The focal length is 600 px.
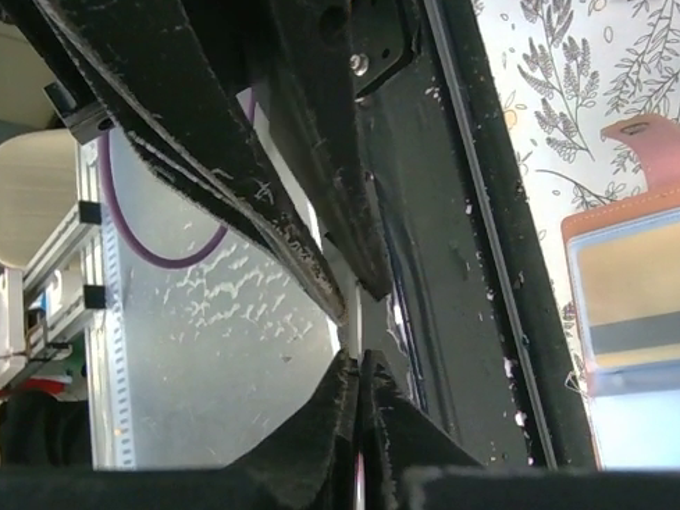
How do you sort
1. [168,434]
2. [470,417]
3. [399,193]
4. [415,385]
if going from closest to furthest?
[470,417], [415,385], [399,193], [168,434]

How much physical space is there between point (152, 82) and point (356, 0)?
32.2 centimetres

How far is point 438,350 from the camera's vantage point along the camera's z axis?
0.334m

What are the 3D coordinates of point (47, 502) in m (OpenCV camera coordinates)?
(-0.016, 0.013, 0.033)

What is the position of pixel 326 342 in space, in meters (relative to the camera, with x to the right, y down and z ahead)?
(-0.009, 0.059, 0.402)

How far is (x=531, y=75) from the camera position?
305 mm

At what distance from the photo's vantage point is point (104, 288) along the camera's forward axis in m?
0.708

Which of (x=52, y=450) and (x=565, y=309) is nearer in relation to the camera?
(x=565, y=309)

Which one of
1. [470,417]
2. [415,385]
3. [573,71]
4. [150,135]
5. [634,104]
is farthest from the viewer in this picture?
[415,385]

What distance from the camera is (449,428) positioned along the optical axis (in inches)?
12.68

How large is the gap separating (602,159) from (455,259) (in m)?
0.094

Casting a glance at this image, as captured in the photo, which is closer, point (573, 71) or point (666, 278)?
point (666, 278)

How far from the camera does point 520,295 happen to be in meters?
0.302

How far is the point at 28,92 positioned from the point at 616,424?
2656 mm

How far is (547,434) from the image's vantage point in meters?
0.286

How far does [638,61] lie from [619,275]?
96mm

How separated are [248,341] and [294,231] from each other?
0.336 m

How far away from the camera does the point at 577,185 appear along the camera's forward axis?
0.281m

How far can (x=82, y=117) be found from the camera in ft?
0.560

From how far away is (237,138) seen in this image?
13.6 cm

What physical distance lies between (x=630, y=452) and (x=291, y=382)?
243mm

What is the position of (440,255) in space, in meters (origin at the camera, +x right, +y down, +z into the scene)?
(0.057, 0.000, 0.340)

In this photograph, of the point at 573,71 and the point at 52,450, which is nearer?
the point at 573,71
